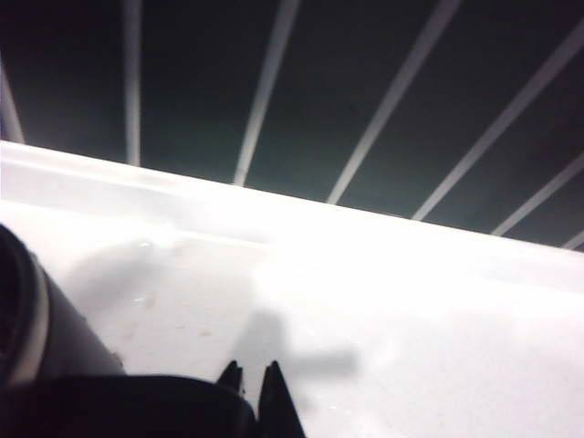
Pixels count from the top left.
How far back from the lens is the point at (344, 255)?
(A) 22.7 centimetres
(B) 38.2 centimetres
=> (B)
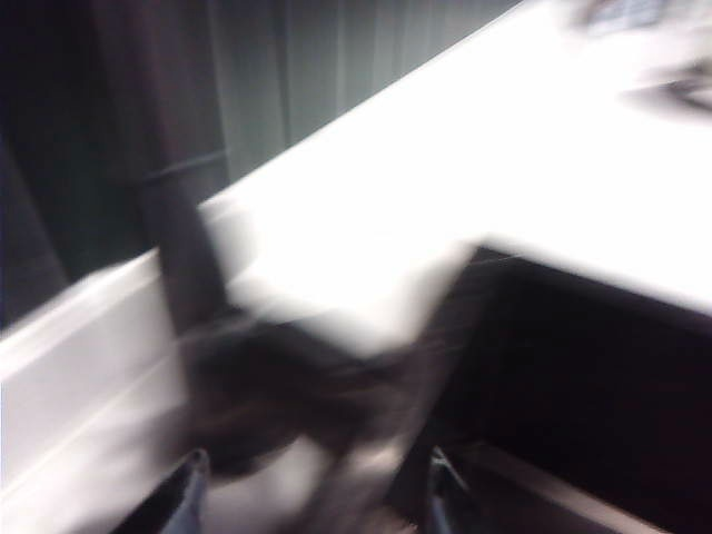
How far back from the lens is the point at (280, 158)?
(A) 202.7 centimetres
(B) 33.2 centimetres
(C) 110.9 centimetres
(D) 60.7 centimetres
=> (B)
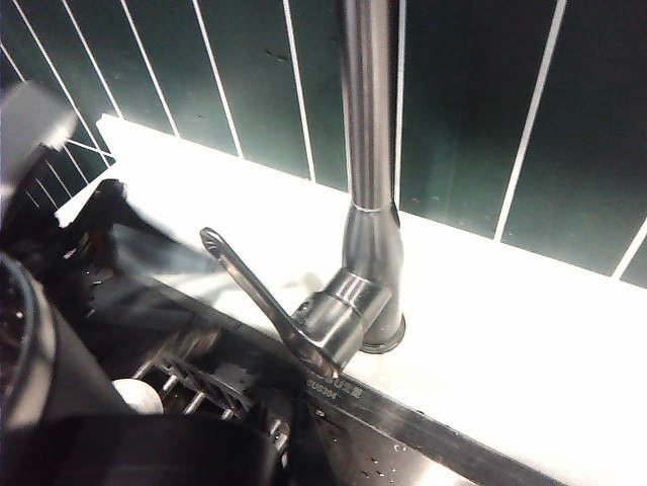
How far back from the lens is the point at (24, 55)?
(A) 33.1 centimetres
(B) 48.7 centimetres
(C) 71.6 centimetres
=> (B)
